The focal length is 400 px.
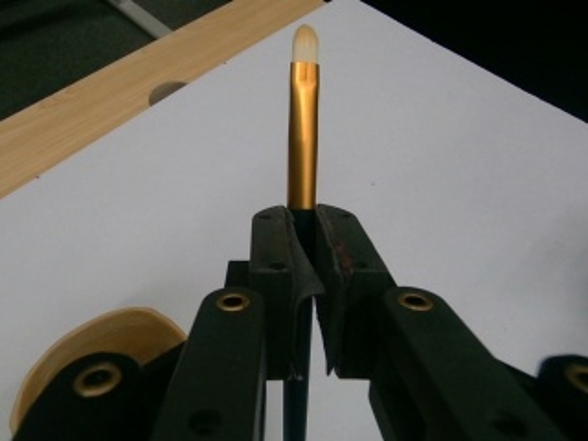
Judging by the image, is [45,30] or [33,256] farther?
[45,30]

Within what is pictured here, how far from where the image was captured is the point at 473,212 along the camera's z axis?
0.328 metres

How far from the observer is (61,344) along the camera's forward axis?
0.164 meters

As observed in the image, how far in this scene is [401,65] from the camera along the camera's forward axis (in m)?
0.415

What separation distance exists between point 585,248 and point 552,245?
0.082 feet

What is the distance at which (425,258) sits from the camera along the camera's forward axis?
0.985 ft

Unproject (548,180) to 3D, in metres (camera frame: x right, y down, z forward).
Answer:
(0.214, -0.033, 0.353)

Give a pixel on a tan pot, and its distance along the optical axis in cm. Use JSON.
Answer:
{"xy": [107, 333], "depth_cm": 18.1}

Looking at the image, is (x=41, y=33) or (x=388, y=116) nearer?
(x=388, y=116)

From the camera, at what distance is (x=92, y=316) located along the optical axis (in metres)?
0.246

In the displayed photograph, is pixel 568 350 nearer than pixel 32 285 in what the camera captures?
No

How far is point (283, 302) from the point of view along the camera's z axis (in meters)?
0.078

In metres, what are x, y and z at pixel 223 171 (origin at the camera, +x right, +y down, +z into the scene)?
(-0.058, -0.039, 0.319)

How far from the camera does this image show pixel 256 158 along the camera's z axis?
32.9cm

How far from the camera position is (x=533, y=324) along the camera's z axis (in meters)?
0.284

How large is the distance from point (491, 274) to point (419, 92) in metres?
0.190

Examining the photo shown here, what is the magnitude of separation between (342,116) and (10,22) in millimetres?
1675

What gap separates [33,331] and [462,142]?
36.5cm

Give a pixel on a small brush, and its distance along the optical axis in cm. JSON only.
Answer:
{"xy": [302, 129], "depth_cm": 11.9}
